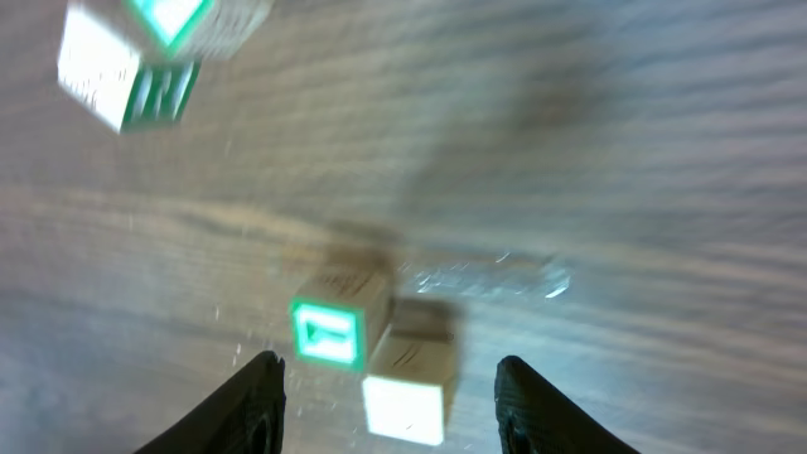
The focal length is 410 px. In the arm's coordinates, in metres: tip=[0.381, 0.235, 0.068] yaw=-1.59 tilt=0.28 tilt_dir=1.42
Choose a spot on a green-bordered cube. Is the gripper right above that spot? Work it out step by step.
Green-bordered cube: pixel (341, 303)
Going straight down, the gripper lands at: (451, 247)
Gap right in the picture: about -0.036 m
Gap up in the picture: about -0.015 m
Picture right, in the arm's axes = (cos(yaw), sin(yaw)) = (cos(-1.59), sin(-1.59)) = (-0.019, -1.000)
Picture up, in the arm's axes = (-sin(yaw), cos(yaw)) = (1.000, -0.019)
Move = gap right * picture right + gap up * picture up = -0.036 * (-0.019, -1.000) + (-0.015) * (1.000, -0.019) = (-0.014, 0.036) m
Goal = tip + move = (0.381, 0.235) + (-0.014, 0.036) = (0.367, 0.271) m
Length of the move = sqrt((-0.014)^2 + 0.036^2) = 0.039 m
Lined up (within 0.02 m)? 0.039 >= 0.02, so no
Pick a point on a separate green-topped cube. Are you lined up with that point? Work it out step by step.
Separate green-topped cube: pixel (197, 27)
Going straight down, the gripper lands at: (451, 247)
Gap right in the picture: about -0.082 m
Gap up in the picture: about 0.077 m
Picture right, in the arm's axes = (cos(yaw), sin(yaw)) = (cos(-1.59), sin(-1.59)) = (-0.019, -1.000)
Picture up, in the arm's axes = (-sin(yaw), cos(yaw)) = (1.000, -0.019)
Move = gap right * picture right + gap up * picture up = -0.082 * (-0.019, -1.000) + 0.077 * (1.000, -0.019) = (0.079, 0.081) m
Goal = tip + move = (0.381, 0.235) + (0.079, 0.081) = (0.460, 0.316) m
Length of the move = sqrt(0.079^2 + 0.081^2) = 0.113 m
Lined up (within 0.02 m)? 0.113 >= 0.02, so no
